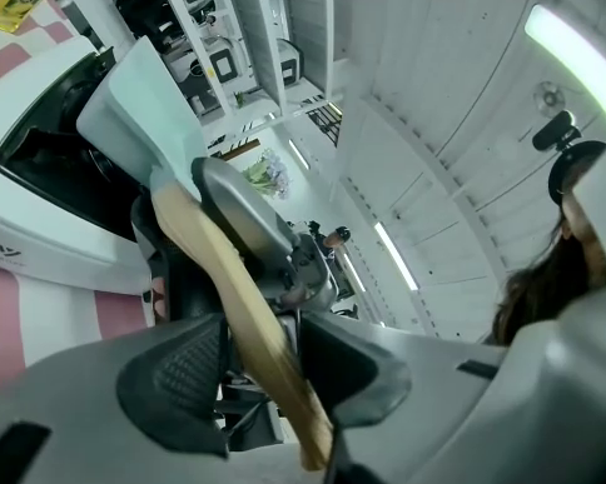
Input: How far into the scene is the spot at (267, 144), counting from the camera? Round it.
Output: 5.2 metres
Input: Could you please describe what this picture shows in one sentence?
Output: A gripper holds a wooden-handled spatula with a pale blue head in a white room with shelves and ceiling lights, while a person with long dark hair is partly visible at the right.
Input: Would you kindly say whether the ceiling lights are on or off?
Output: Switched on
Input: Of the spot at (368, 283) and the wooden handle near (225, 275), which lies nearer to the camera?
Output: The wooden handle near (225, 275)
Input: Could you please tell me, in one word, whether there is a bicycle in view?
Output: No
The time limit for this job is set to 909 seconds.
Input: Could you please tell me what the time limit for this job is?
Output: 909 seconds
